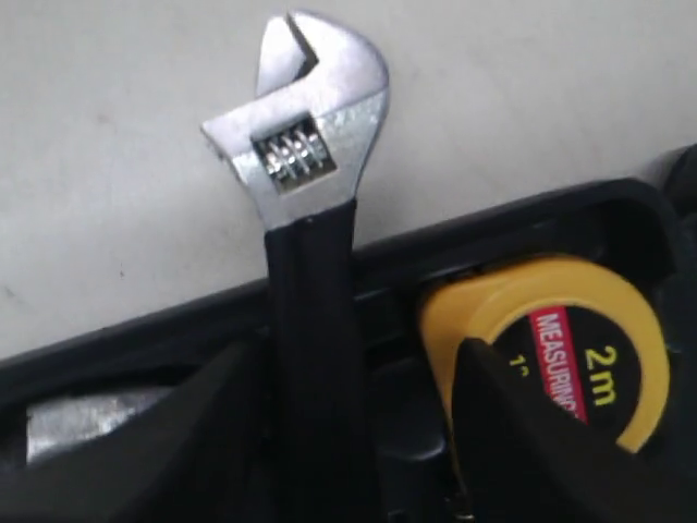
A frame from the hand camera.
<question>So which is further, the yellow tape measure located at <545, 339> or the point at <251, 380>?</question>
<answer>yellow tape measure located at <545, 339></answer>
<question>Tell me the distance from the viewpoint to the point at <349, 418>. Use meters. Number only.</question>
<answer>0.116</answer>
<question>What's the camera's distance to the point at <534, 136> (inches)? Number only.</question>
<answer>6.3</answer>
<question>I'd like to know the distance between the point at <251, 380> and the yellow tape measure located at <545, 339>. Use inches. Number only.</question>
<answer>2.8</answer>
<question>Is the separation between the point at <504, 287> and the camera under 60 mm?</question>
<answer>No.</answer>
